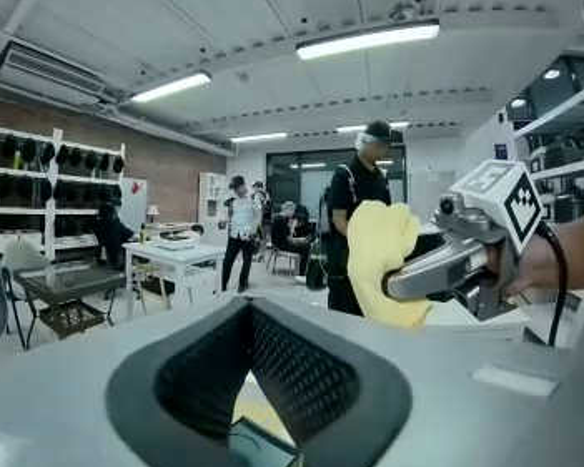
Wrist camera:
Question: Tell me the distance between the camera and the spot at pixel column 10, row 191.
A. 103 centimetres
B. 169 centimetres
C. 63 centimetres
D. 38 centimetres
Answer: B.

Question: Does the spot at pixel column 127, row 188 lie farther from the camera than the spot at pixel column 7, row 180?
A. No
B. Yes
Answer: B.

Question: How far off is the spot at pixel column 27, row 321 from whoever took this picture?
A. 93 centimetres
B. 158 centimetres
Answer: B.

